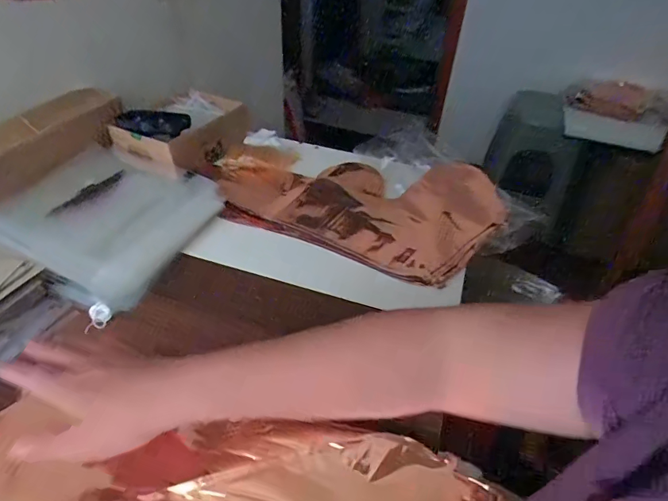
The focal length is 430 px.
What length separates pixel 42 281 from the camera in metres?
0.454

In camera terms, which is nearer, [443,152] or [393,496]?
[393,496]

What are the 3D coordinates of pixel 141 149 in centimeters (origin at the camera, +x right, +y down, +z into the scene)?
(-28.0, -14.7, 61.8)

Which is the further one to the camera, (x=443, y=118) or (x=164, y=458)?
(x=443, y=118)

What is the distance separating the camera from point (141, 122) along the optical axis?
25.32 inches

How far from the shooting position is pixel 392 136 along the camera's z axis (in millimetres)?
688

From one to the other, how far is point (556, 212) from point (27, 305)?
65.1 centimetres

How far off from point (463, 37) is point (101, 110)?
512mm

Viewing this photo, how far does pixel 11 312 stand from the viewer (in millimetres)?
435

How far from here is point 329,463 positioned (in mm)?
352

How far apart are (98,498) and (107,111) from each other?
520 millimetres

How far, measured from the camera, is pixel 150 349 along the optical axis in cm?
44.6

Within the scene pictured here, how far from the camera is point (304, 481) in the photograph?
343mm

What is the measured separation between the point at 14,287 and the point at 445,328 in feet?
1.419

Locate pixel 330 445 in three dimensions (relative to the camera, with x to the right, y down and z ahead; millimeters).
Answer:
(-3, 164, 359)

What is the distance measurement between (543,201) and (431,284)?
22.4cm

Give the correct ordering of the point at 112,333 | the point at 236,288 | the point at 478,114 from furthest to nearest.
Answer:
the point at 478,114
the point at 236,288
the point at 112,333

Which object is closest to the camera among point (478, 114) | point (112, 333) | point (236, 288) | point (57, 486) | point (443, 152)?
point (57, 486)

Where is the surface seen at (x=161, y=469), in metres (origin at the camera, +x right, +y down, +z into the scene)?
(-0.140, 0.177, 0.345)

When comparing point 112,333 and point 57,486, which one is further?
point 112,333

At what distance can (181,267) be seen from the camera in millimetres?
515

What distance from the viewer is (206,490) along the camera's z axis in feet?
1.094

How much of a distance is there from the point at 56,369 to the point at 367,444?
0.827 feet
